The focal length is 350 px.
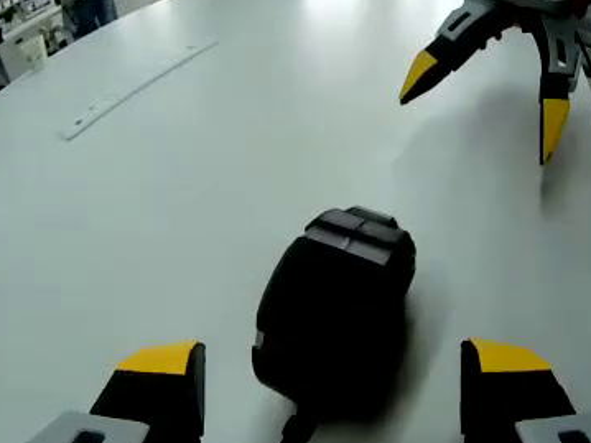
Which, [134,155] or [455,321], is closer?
[455,321]

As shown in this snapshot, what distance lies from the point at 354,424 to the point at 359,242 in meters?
0.102

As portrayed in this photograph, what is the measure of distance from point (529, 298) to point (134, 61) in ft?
2.151

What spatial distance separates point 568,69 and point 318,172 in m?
0.219

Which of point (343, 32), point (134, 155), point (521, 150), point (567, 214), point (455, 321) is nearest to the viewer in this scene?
point (455, 321)

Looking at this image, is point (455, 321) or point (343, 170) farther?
point (343, 170)

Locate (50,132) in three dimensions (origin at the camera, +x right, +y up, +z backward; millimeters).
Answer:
(-362, 114, -403)

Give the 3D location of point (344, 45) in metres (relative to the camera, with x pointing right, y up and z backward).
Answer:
(0.068, 0.260, -0.466)

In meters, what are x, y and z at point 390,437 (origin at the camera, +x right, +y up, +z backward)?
(0.043, -0.110, -0.147)

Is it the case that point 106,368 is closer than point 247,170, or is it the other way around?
point 106,368

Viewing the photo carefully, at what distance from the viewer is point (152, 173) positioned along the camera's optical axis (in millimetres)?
304

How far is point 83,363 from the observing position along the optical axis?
0.613ft

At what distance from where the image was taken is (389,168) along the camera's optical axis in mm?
272

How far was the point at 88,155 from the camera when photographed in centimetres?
34.3

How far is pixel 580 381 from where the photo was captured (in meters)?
0.137

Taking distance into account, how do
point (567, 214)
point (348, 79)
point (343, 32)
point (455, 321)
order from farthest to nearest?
point (343, 32) > point (348, 79) > point (567, 214) > point (455, 321)

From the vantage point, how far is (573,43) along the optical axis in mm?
180

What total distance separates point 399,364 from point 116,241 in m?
0.222

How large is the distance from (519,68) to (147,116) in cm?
50.7

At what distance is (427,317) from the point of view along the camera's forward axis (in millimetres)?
187

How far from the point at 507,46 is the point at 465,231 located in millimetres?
438

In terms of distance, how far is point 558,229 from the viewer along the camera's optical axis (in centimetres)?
20.7

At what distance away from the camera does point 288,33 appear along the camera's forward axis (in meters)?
0.523
